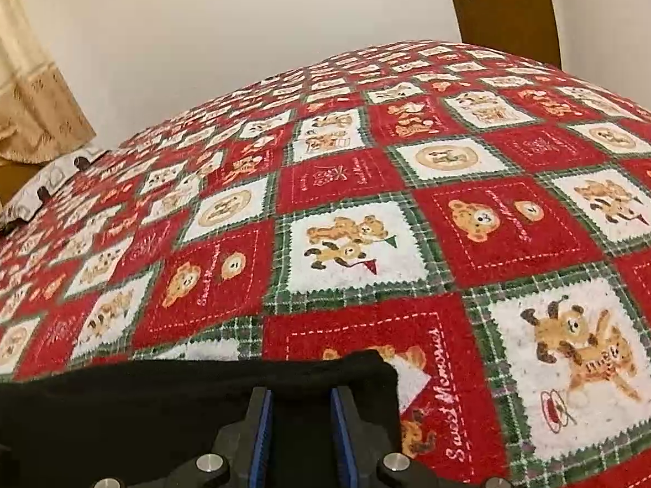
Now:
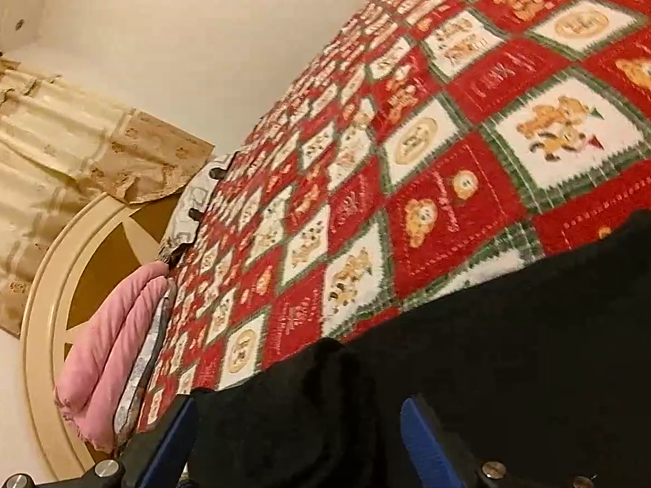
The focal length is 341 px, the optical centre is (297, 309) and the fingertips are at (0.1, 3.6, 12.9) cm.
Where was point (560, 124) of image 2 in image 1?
[349, 239]
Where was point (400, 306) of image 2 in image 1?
[131, 356]
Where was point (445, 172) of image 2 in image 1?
[225, 247]
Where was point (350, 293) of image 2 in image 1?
[104, 327]
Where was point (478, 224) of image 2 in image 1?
[220, 305]
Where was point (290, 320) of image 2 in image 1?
[54, 332]
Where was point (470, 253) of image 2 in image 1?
[198, 330]
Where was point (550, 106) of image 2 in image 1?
[352, 221]
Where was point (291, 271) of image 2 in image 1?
[76, 287]
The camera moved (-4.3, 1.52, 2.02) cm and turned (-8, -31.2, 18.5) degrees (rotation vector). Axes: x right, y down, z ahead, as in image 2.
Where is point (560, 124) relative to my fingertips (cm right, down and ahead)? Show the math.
Match in image 1: (349, 239)
Lens distortion: too large to triangulate
Depth by eye ≈ 12.5 cm
Right of the camera ≈ 14.7 cm
Down from the camera ≈ -10.3 cm
From the fingertips = (right, down, depth) − fingertips = (14.7, -10.3, 12.5) − (0.1, 3.6, 12.9) = (14.6, -13.9, -0.4) cm
Is that point where the fingertips would close? no
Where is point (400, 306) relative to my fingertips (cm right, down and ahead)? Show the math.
Match in image 1: (131, 356)
Lens distortion: too large to triangulate
Depth by eye ≈ 19.7 cm
Right of the camera ≈ 6.2 cm
Down from the camera ≈ -0.2 cm
From the fingertips = (right, down, depth) − fingertips = (6.2, -0.2, 19.7) − (0.1, 3.6, 12.9) = (6.1, -3.8, 6.8) cm
Is that point where the fingertips would close? no
